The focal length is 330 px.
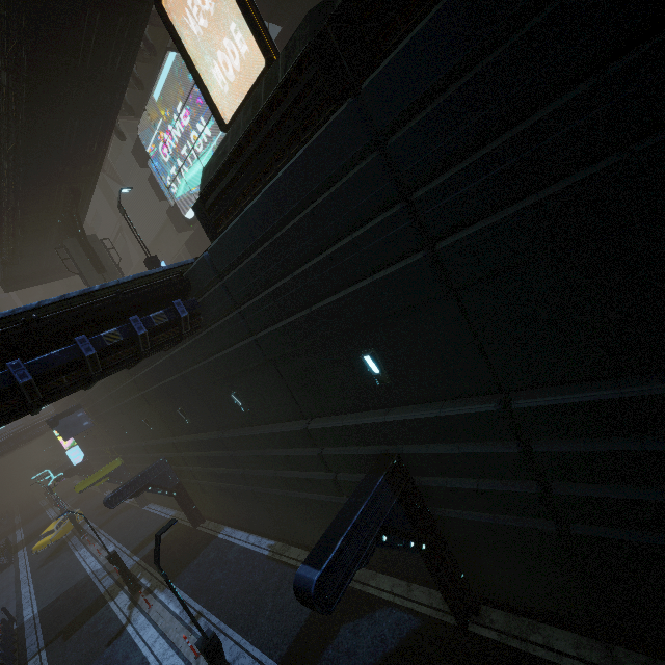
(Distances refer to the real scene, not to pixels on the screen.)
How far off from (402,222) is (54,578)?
35223mm

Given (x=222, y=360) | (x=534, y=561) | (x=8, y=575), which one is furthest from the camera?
(x=8, y=575)

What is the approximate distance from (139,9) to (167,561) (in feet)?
88.6

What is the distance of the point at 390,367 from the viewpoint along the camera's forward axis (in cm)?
759

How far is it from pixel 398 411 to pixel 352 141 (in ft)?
19.0

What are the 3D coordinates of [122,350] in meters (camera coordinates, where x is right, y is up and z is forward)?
(-5.84, -0.51, 9.23)

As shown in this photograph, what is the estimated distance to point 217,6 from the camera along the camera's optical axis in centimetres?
2458

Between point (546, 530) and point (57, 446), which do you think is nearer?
point (546, 530)

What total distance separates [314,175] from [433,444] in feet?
21.0

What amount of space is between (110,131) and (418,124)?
71.4ft

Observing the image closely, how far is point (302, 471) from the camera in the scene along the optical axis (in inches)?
450

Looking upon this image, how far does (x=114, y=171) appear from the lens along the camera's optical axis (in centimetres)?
4019

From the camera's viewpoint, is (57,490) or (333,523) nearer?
(333,523)

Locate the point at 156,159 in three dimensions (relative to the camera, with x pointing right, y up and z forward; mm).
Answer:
(-13772, 13528, 26000)

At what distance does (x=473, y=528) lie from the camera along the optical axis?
785cm

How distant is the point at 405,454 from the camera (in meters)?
8.16

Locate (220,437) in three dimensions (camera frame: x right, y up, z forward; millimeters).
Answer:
(-4887, -4614, 14547)

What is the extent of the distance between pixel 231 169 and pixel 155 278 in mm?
4365

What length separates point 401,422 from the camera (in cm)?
779

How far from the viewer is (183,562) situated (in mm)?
18000

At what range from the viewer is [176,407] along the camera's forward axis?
1667cm

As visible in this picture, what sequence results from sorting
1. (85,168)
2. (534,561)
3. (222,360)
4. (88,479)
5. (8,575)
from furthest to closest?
(8,575)
(88,479)
(85,168)
(222,360)
(534,561)
